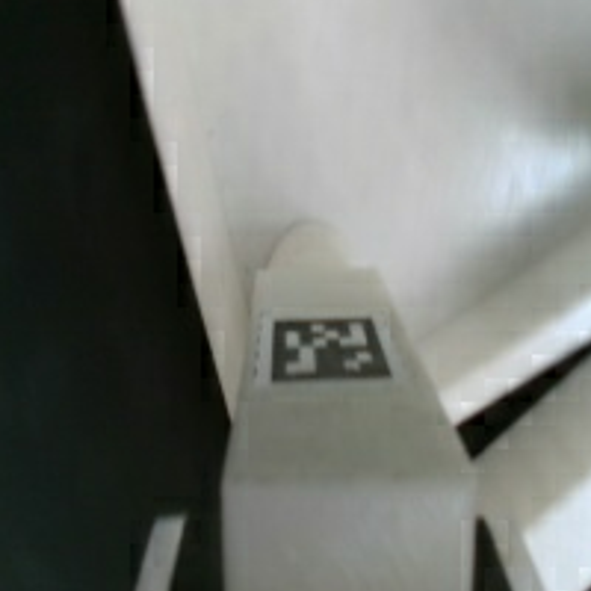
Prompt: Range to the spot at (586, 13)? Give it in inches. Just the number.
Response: 5.5

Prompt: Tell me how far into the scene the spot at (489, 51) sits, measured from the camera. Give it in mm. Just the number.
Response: 140

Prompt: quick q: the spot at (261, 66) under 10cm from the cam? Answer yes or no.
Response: No.

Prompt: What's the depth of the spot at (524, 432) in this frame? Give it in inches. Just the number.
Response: 6.1

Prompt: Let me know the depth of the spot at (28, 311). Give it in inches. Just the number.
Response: 6.0

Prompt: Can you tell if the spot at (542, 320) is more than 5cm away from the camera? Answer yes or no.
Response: Yes.

